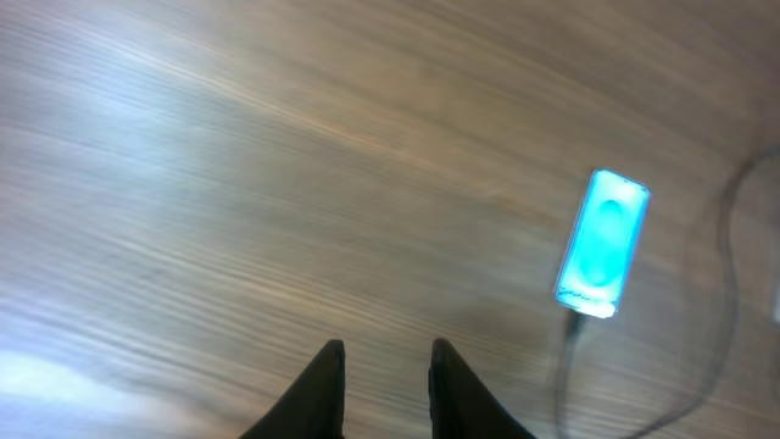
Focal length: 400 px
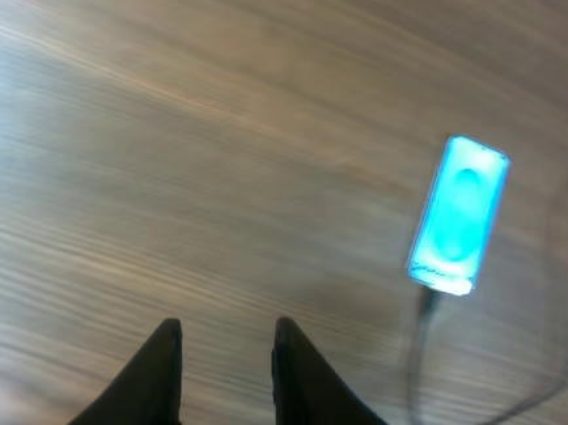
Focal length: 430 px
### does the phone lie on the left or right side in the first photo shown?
Right

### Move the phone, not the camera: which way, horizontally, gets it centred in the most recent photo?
Left

